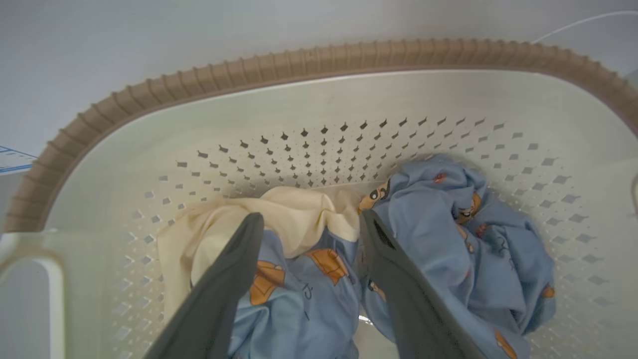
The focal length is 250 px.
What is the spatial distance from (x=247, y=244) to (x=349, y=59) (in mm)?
90

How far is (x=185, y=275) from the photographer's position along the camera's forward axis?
0.15 m

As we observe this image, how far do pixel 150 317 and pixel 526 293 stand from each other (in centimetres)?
22.4

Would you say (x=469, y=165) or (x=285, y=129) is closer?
(x=285, y=129)

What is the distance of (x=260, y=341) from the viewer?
0.13m

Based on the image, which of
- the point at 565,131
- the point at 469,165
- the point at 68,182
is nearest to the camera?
the point at 68,182

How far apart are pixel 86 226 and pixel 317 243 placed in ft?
0.42

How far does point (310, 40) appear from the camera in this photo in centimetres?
11.0

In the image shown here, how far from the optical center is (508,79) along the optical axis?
0.11 meters

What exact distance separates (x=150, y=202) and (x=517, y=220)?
22.8 cm

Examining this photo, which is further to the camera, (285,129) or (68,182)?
(285,129)

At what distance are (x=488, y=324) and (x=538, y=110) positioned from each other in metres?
0.12

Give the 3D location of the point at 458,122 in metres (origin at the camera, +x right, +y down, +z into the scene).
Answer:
(0.087, -0.032, 0.150)

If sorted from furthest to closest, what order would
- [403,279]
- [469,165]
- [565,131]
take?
[469,165]
[565,131]
[403,279]

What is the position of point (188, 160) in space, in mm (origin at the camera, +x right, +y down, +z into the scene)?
(-70, -7, 132)

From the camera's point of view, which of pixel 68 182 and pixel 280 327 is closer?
pixel 68 182

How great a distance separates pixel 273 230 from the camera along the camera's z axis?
162 mm

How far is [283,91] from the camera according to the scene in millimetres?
110

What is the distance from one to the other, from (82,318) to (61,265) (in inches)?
1.03

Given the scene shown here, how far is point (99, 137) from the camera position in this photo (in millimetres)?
97

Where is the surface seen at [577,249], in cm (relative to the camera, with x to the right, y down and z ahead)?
(15.6, 4.5, 13.8)

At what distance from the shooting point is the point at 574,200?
0.14m

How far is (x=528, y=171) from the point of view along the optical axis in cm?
15.5
